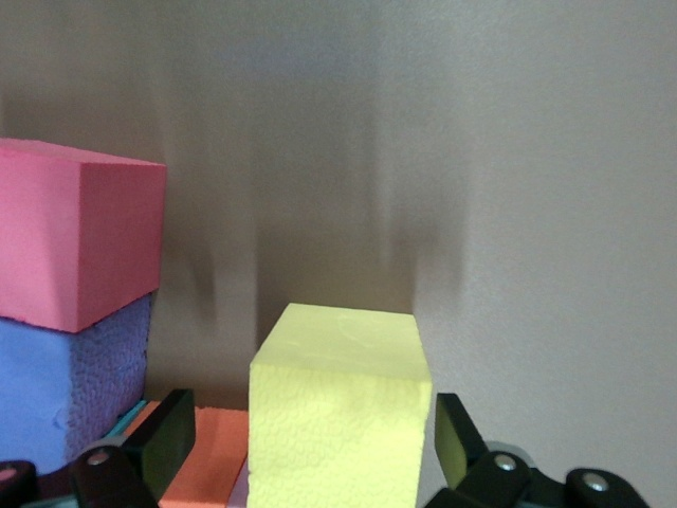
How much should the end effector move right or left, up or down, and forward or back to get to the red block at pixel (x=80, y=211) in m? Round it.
Go 0.08 metres to the left, 0.08 metres up and 0.02 metres back.

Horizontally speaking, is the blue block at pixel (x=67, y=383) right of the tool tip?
No

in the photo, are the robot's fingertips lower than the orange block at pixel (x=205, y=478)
No.

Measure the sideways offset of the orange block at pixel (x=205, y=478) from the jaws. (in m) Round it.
It's 0.04 metres to the left.

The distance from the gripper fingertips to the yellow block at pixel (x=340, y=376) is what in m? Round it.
The fingertips are 0.05 metres from the yellow block at pixel (x=340, y=376).

